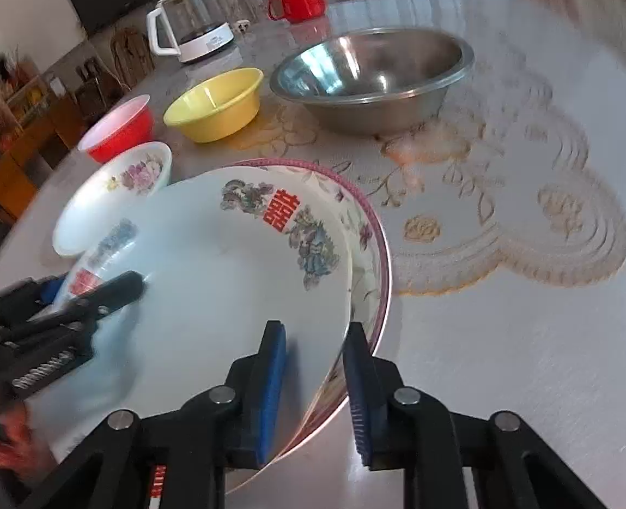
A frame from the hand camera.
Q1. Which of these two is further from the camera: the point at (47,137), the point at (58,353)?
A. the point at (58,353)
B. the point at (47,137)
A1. B.

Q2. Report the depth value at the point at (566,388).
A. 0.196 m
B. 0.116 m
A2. B.

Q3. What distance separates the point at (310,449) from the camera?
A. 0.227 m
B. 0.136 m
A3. B.

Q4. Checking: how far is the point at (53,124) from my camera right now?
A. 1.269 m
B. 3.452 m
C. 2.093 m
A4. C.

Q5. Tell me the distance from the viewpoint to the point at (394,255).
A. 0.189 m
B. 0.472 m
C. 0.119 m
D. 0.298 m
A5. A.

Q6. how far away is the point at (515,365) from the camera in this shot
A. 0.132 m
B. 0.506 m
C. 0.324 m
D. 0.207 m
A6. A.

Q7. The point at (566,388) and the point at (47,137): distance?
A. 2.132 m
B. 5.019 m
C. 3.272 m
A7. C.

